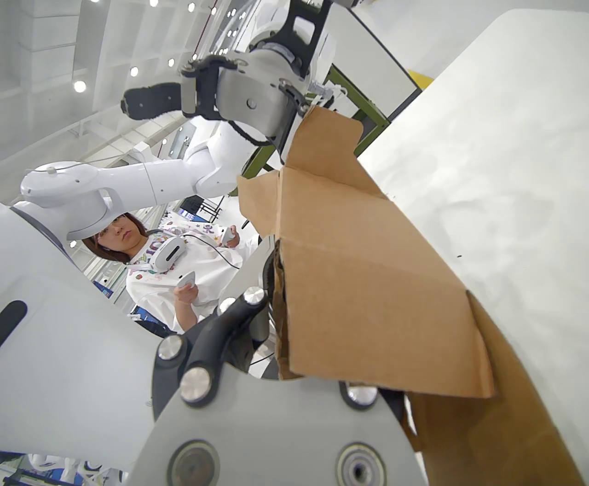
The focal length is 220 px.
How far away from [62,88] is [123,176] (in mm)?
5270

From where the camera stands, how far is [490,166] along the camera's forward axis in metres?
0.26

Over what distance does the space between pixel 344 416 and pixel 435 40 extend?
2.15m

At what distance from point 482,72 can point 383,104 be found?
106.8 cm

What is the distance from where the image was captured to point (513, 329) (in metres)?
0.17

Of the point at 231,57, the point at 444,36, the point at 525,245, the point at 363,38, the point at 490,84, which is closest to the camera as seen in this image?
the point at 231,57

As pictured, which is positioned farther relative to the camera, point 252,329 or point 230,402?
point 252,329

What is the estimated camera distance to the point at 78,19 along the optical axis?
3107mm

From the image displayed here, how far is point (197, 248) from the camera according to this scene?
886 mm

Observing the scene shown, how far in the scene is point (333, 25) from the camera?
1.13 m

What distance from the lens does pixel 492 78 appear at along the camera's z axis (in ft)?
0.99

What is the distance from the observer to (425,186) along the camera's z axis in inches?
13.01

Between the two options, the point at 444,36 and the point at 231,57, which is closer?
the point at 231,57

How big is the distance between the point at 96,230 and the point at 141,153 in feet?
17.49

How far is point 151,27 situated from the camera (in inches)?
161.67

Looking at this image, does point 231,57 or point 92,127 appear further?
point 92,127

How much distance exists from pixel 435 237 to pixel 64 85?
578.0 cm

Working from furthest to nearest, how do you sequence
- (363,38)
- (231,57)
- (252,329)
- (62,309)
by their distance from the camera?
(363,38), (62,309), (231,57), (252,329)

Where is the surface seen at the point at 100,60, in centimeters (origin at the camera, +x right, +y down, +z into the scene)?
(-349.1, -309.9, 364.6)

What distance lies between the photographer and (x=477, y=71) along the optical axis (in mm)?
330

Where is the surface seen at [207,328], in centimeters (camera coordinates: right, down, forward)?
(-2.8, 3.2, 7.1)

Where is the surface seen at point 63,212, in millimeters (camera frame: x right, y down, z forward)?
(-394, -31, 352)

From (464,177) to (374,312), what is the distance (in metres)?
0.30
